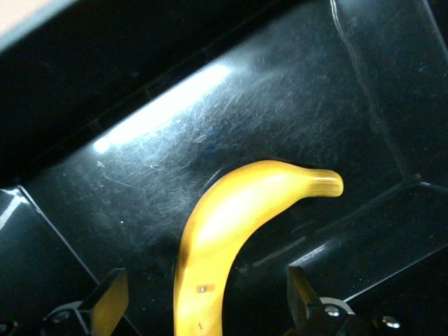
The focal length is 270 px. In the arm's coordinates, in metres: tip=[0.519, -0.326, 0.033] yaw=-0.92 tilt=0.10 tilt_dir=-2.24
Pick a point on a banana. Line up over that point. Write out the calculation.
Banana: pixel (231, 224)
Where the gripper would land: (209, 273)
Offset right in the image ≈ 0.014 m
Offset up in the image ≈ 0.030 m
Image right, in the arm's axes = (cos(yaw), sin(yaw)) = (cos(-0.92), sin(-0.92)) = (0.606, -0.796)
Image up, in the arm's axes = (-sin(yaw), cos(yaw)) = (0.796, 0.606)
Move = offset right × image right + offset up × image up = 0.014 × (0.606, -0.796) + 0.030 × (0.796, 0.606) = (0.032, 0.007) m
Target = tip + move = (0.519, -0.326) + (0.032, 0.007) = (0.551, -0.319) m
Length of the move = √(0.032² + 0.007²) = 0.033 m
Lined up before moving (within 0.02 m)? 0.033 ≥ 0.02, so no
